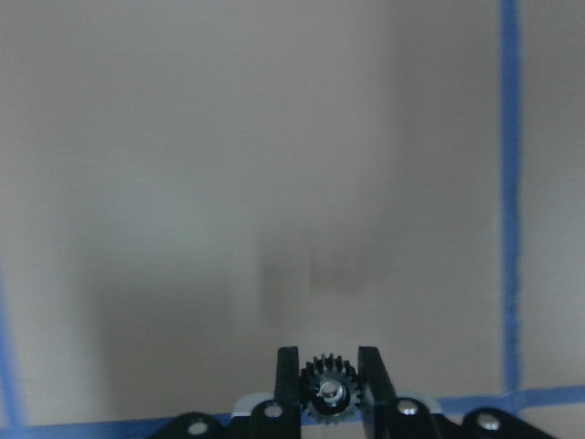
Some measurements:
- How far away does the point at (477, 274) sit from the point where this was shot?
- It's roughly 7.9 in from the lens.
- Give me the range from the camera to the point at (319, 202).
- Around 7.5 in.
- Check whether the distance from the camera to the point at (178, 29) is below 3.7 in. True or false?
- false
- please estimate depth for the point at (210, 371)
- 7.7 in.
